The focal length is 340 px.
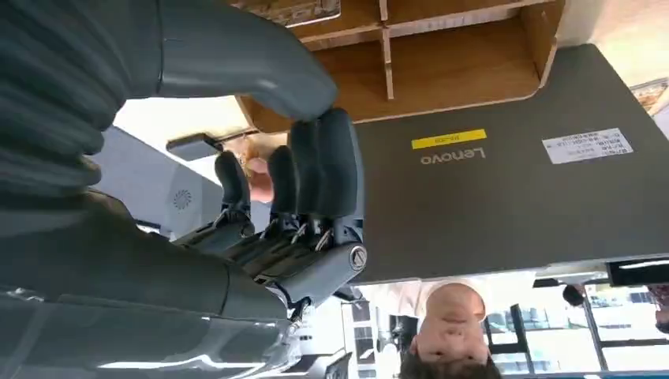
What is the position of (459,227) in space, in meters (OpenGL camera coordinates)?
(0.108, -0.030, -0.295)

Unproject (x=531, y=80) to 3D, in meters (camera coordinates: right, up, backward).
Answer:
(0.128, 0.072, -0.221)

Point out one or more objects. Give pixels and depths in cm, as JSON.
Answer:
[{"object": "box", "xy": [466, 70], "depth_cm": 23.4}]

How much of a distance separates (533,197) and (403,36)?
17.6cm

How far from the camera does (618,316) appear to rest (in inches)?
166.19

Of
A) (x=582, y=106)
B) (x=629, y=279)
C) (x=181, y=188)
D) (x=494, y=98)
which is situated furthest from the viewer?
(x=629, y=279)

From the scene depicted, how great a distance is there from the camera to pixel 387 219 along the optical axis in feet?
1.042

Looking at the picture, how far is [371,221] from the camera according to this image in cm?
32.0

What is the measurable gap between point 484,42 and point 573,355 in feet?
17.915

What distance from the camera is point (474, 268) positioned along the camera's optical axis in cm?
27.3

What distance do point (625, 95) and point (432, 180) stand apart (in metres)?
0.208

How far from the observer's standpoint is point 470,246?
0.284 meters

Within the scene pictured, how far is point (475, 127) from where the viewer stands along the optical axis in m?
0.352

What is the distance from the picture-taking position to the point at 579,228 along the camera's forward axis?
27.0cm

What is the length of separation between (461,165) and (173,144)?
1.387ft

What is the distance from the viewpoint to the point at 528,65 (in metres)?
0.225

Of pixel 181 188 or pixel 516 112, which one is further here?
pixel 181 188
